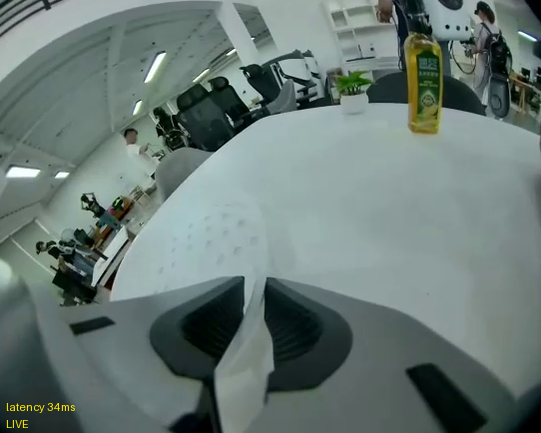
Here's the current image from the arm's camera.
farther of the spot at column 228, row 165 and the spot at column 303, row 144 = the spot at column 228, row 165
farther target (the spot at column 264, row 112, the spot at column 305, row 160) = the spot at column 264, row 112
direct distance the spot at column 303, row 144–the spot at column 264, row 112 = 1.382 m
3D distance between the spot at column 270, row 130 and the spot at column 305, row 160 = 0.222 m
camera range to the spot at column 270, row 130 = 0.391 m
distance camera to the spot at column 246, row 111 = 1.719 m
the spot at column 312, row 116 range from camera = 0.358 m
